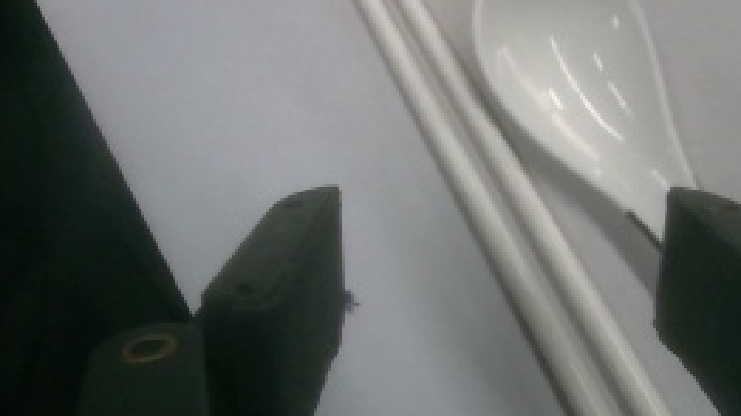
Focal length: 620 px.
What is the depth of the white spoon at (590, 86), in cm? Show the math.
True span ≈ 3.9 cm
Edges: (537, 140), (645, 32)
Span in the image = sqrt((645 - 537)^2 + (140 - 32)^2) = 153 px
Depth = focal length * true span / span in the image = 620 * 3.9 / 153 = 15.8 cm
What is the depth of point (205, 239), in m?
0.150
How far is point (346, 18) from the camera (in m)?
0.164
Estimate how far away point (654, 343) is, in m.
0.147
